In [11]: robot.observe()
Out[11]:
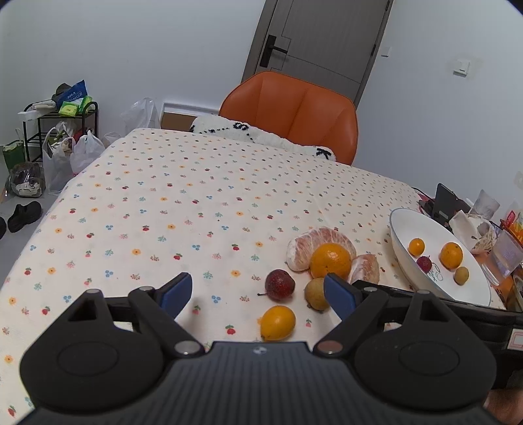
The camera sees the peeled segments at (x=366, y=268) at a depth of 221 mm.
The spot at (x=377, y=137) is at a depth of 1392 mm.
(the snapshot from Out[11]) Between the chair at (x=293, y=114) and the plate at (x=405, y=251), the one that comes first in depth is the plate.
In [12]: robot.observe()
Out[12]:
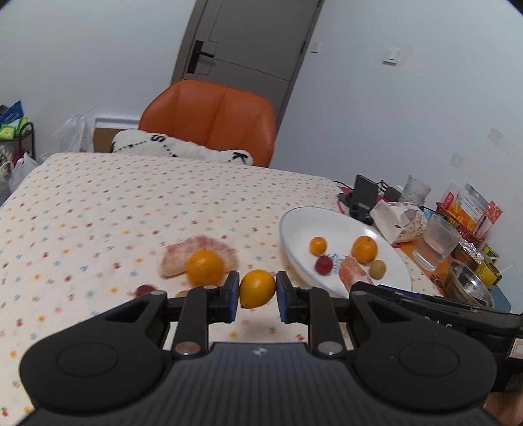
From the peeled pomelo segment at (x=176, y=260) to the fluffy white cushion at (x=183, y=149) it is 559 mm.
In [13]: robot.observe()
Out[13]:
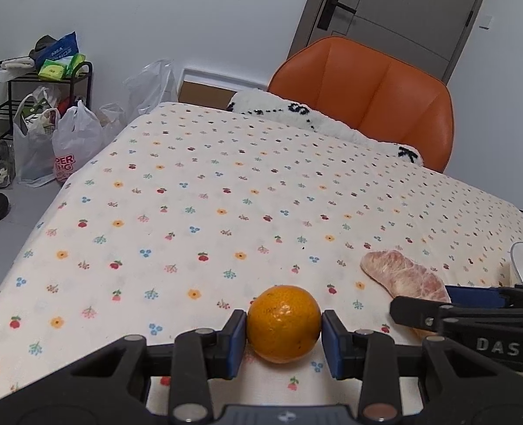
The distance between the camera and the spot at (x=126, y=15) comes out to 1315 mm.
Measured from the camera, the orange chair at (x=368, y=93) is 764 mm away.
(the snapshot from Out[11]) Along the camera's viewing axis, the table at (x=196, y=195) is 279 mm out.
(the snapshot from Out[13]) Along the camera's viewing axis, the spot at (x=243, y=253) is 217 mm out.
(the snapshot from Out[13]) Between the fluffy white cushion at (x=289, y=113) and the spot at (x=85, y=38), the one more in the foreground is the fluffy white cushion at (x=289, y=113).
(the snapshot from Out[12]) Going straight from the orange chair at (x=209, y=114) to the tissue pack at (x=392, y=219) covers 665 mm.
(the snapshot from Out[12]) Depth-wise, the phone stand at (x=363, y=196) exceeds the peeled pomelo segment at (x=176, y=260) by 282 mm.
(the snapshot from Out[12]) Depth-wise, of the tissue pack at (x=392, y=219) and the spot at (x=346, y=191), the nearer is the tissue pack at (x=392, y=219).
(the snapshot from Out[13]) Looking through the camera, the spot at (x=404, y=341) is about 185 mm away.
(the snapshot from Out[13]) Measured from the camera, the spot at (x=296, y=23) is 1389 mm away.
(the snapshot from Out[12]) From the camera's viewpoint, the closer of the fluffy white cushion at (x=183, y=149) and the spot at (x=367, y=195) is the spot at (x=367, y=195).
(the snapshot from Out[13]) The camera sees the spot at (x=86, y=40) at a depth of 1357 mm.
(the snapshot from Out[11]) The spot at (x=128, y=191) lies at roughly 250 mm from the camera.
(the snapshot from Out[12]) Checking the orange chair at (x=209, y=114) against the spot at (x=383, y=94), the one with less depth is the orange chair at (x=209, y=114).
